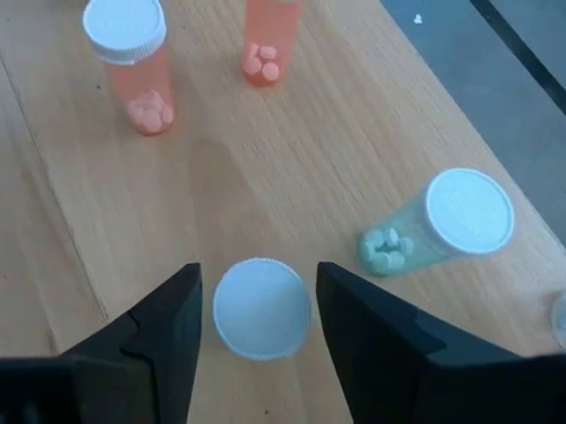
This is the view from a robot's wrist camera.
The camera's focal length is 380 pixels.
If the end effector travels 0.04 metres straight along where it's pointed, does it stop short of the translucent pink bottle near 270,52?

yep

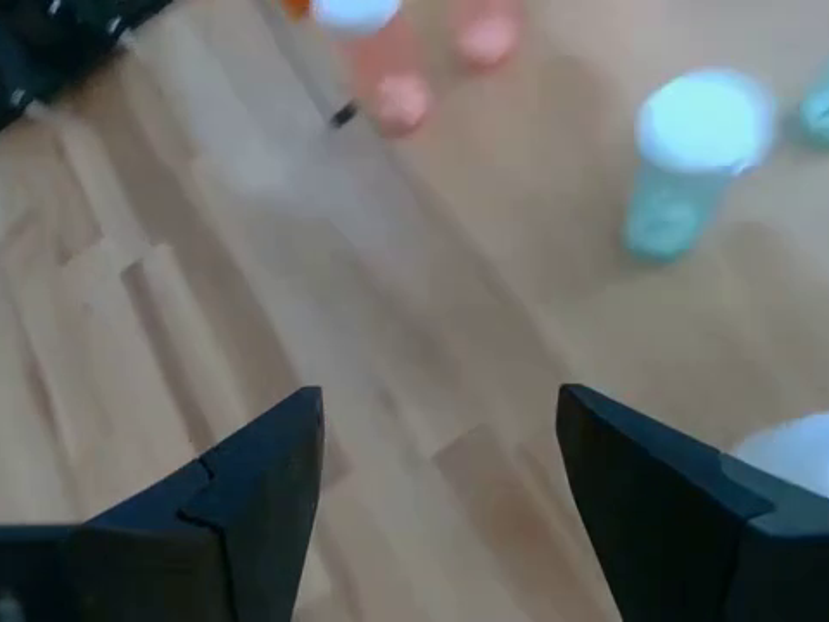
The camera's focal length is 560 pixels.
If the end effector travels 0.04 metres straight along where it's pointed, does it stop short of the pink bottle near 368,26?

yep

